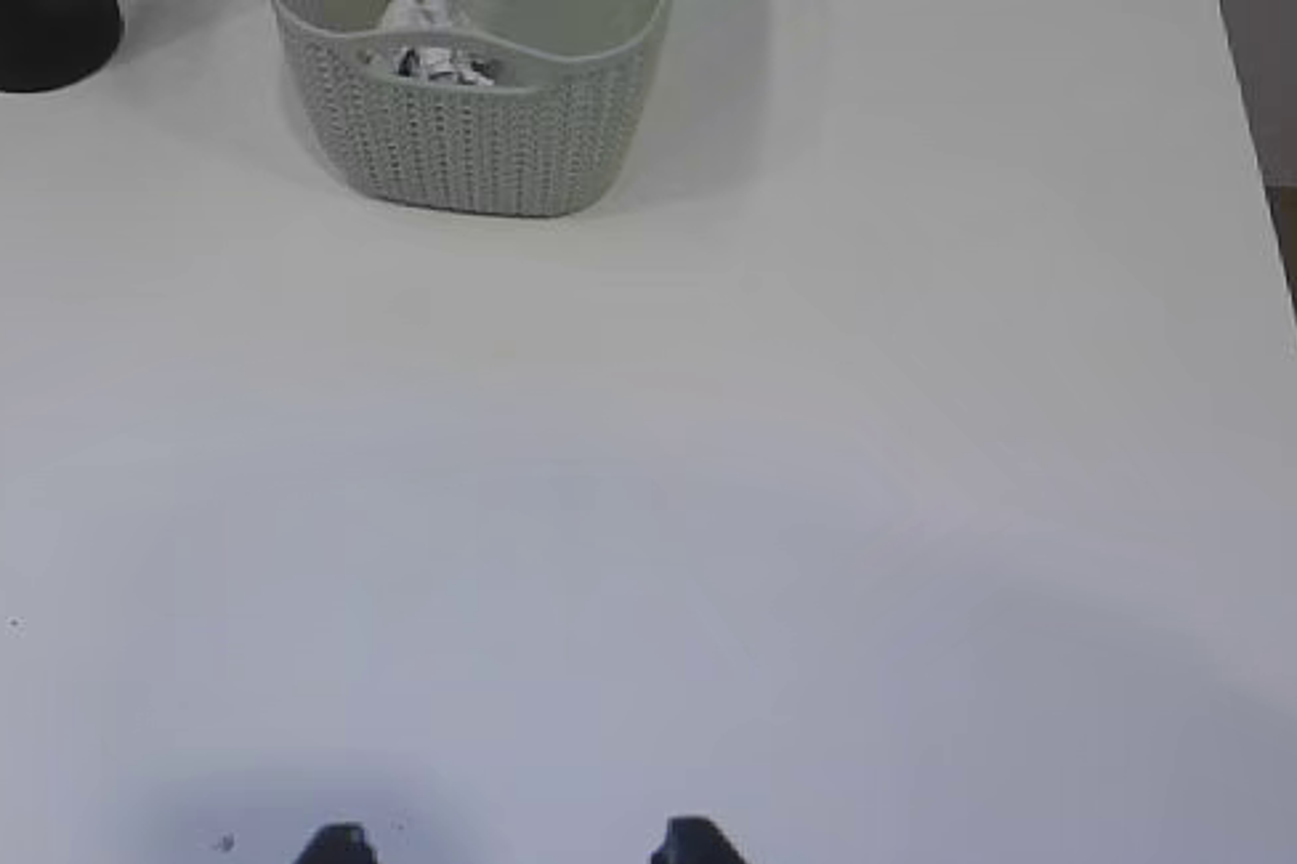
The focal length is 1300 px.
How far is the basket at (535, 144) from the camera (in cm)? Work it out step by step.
True size ≈ 13.2 cm
Opposite edges: (306, 108), (641, 108)
Size in the image = 641 − 306 = 335 px
Depth = focal length × true size / size in the image = 1300 × 13.2 / 335 = 51.2 cm
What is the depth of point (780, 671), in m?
0.451
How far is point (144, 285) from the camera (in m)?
0.535
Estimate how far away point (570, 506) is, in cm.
48.4
